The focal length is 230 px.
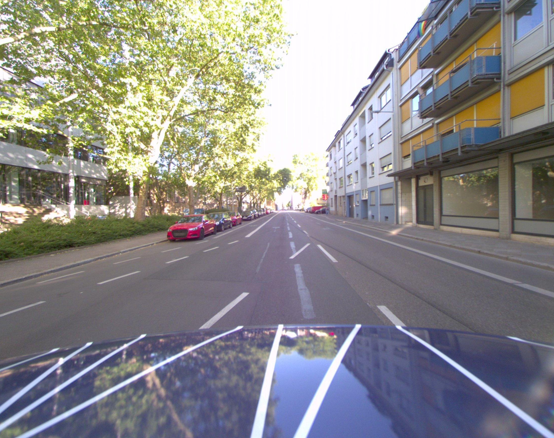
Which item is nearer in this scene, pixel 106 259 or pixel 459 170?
pixel 106 259

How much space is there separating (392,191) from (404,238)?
751 centimetres

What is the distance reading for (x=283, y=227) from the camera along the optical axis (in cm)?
1940

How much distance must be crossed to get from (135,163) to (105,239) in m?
4.51

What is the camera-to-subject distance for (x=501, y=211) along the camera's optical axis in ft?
29.4

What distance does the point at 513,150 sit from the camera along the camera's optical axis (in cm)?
834

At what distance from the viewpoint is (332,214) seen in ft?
135

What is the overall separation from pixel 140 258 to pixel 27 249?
3.55 meters

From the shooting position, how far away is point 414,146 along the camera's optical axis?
1495cm

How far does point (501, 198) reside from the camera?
29.2 ft

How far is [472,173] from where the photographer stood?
10.3 m

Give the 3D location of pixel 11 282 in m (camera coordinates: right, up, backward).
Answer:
(-6.75, -1.60, -6.05)

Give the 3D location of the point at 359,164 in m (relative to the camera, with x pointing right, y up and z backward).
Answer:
(9.52, 6.27, -25.84)

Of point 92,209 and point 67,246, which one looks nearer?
point 67,246

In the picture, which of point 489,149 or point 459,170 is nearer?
point 489,149

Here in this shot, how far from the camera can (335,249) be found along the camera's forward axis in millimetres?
9199

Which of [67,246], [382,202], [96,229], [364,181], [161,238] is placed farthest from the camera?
[364,181]

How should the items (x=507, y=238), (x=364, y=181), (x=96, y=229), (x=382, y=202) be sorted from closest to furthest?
(x=507, y=238) → (x=96, y=229) → (x=382, y=202) → (x=364, y=181)

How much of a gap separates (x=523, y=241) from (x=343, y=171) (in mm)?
26389

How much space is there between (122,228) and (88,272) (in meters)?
6.81

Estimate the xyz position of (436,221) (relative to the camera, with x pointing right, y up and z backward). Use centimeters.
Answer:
(911, -16, -1287)

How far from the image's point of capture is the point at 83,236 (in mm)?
10737

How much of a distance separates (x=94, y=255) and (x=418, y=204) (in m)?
17.5
